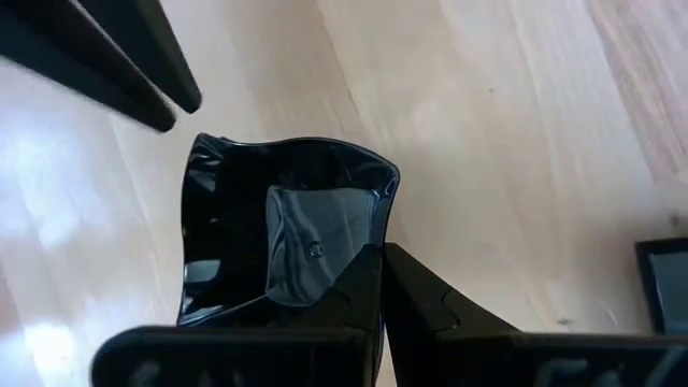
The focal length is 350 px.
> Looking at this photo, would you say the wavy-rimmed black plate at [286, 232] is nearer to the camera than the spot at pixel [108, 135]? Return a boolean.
True
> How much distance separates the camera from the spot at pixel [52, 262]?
22.7 cm.
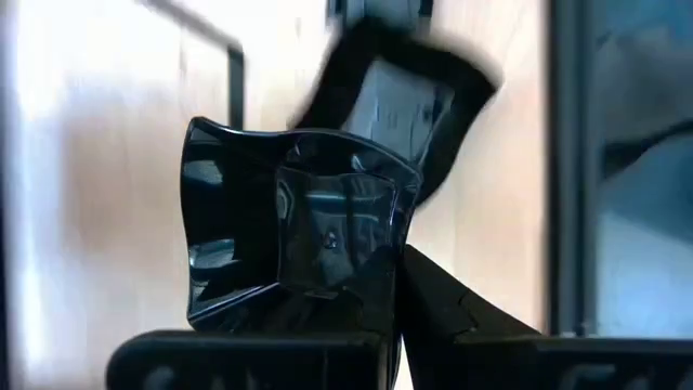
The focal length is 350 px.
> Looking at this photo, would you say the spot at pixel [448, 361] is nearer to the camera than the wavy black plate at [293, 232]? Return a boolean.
True
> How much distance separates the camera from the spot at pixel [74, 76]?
25.7 cm.
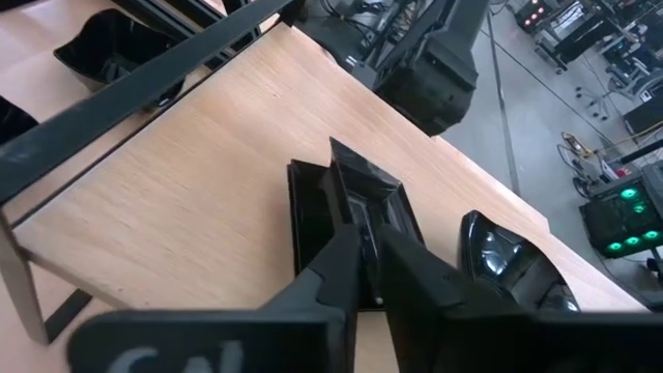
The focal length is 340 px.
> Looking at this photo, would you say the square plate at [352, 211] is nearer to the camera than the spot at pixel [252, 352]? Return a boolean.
False
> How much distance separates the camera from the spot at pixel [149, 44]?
32.6 cm.
